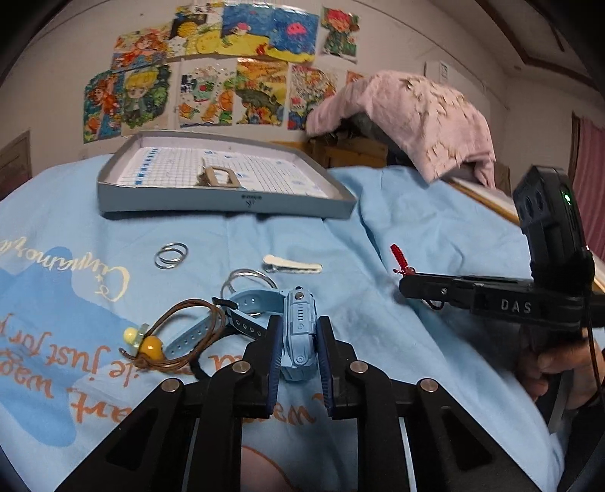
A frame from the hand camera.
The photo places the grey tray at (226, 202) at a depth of 24.5 centimetres.
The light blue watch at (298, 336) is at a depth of 11.1 centimetres.
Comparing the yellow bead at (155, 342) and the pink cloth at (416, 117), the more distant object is the pink cloth.
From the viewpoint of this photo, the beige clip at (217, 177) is 25.4 centimetres away.
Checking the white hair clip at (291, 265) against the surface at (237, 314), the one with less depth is the surface at (237, 314).
